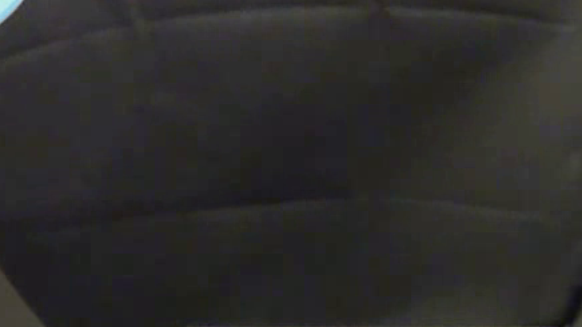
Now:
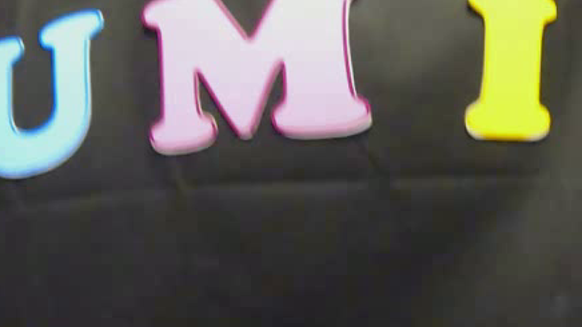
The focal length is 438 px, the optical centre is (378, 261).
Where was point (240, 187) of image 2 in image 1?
[207, 18]
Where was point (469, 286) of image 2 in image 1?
[472, 138]
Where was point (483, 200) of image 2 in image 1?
[498, 40]
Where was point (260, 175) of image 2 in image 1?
[231, 3]
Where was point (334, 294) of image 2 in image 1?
[312, 139]
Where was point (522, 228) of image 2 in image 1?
[540, 78]
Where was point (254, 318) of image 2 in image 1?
[219, 168]
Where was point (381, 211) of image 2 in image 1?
[373, 42]
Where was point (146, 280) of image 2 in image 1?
[97, 133]
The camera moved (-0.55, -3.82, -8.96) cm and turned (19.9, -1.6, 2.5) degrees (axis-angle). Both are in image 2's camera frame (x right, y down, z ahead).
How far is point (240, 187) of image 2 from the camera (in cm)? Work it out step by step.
In image 1: (207, 18)
Lens distortion: too large to triangulate
Estimated depth ~ 56.0 cm
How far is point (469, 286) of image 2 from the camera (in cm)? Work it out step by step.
In image 1: (472, 138)
Lens distortion: too large to triangulate
Estimated depth ~ 65.3 cm
